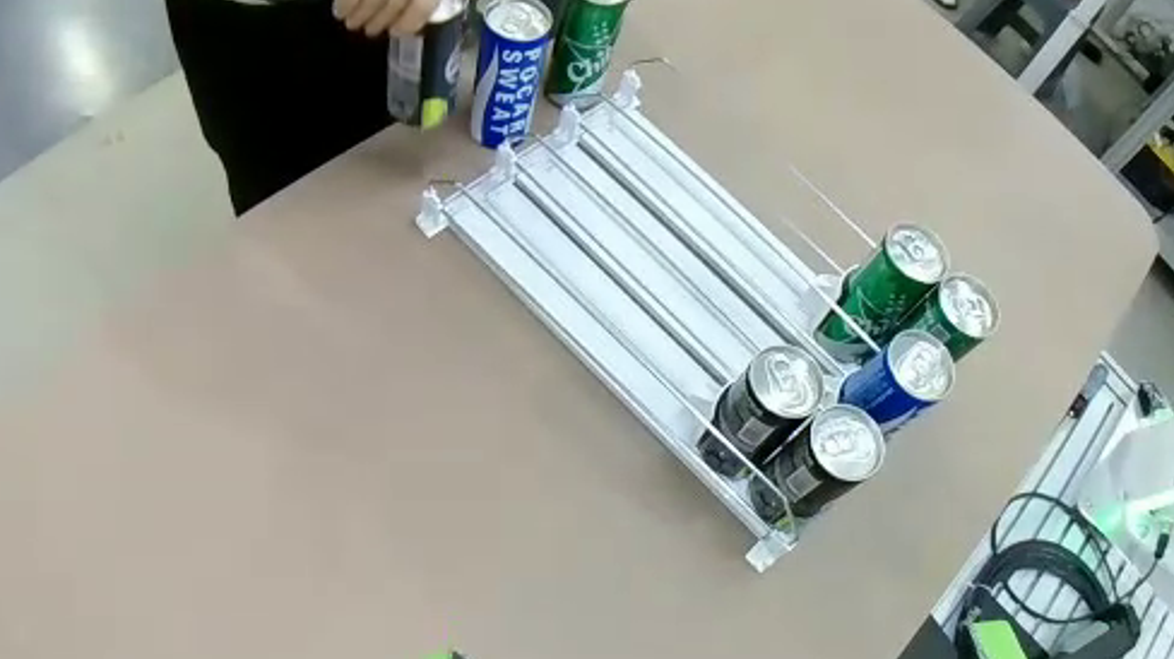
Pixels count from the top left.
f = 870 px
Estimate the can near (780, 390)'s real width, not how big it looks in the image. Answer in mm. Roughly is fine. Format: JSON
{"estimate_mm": 49}
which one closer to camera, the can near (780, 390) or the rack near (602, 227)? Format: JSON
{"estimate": "can"}
